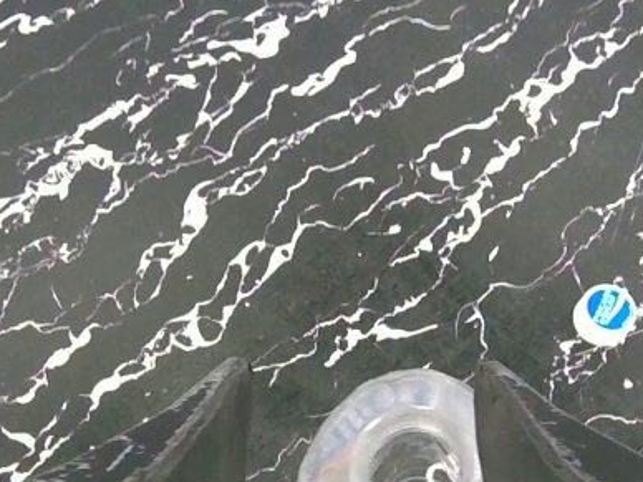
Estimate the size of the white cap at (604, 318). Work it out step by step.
Physical span ≈ 3.4 cm
Opposite edges: (604, 284), (604, 345)
Apparent span = 345 - 284 = 61 px
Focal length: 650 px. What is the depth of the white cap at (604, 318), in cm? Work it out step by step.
Depth = focal length · physical span / apparent span = 650 · 3.4 / 61 = 36.2 cm
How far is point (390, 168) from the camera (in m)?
0.403
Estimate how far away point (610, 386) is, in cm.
34.5
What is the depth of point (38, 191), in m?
0.406
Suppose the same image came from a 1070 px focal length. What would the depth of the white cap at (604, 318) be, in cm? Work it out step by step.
Depth = focal length · physical span / apparent span = 1070 · 3.4 / 61 = 59.6 cm
